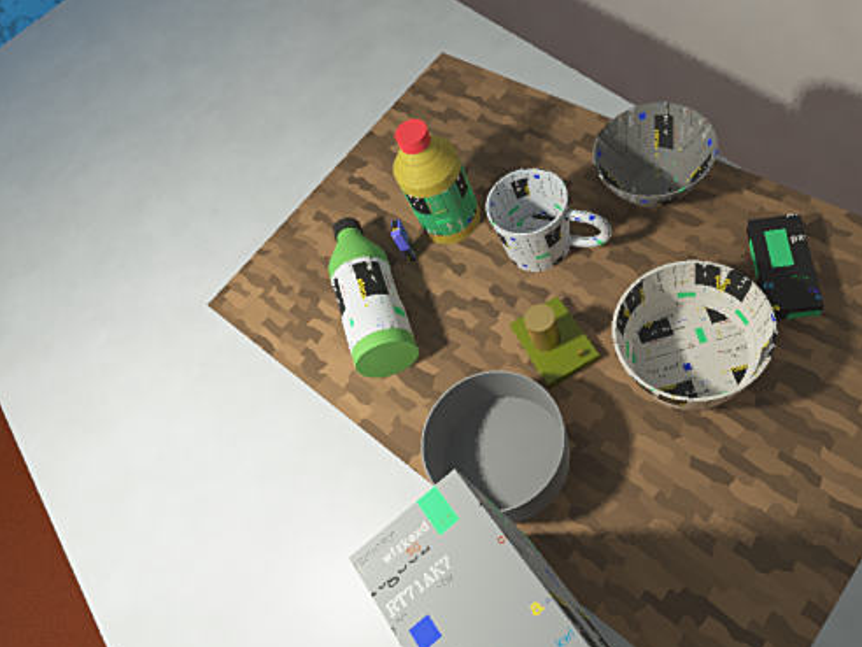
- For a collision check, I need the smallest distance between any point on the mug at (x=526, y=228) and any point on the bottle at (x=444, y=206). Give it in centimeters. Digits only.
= 3.5
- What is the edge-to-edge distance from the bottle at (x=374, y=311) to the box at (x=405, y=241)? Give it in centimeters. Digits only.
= 1.5
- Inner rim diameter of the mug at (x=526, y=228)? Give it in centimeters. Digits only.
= 7.3
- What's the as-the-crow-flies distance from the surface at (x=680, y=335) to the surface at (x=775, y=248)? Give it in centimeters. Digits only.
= 11.5
